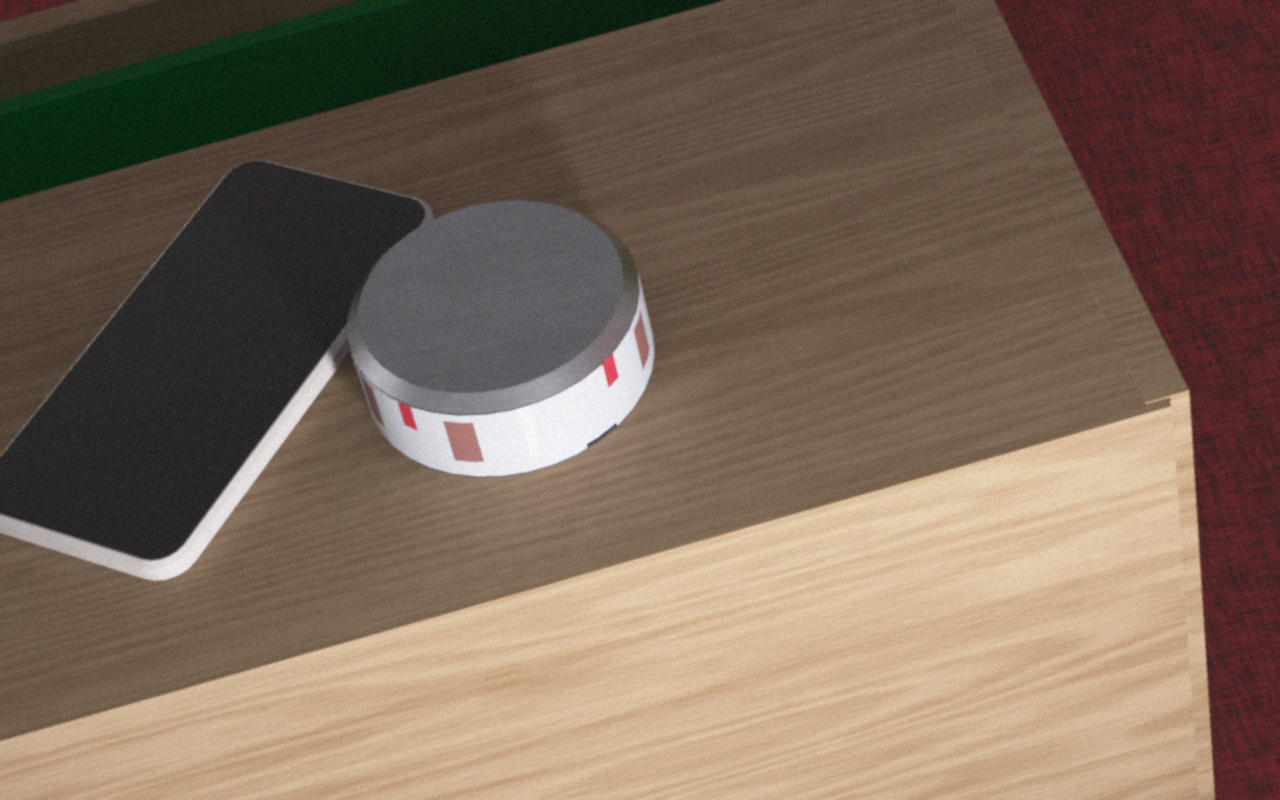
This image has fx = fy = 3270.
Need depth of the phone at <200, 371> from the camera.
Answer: 96.9 cm
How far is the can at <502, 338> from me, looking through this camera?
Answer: 91.9 cm
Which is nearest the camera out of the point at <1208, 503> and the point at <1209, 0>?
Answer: the point at <1208, 503>
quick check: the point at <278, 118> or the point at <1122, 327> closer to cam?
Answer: the point at <1122, 327>
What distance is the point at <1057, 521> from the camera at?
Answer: 93.0 cm
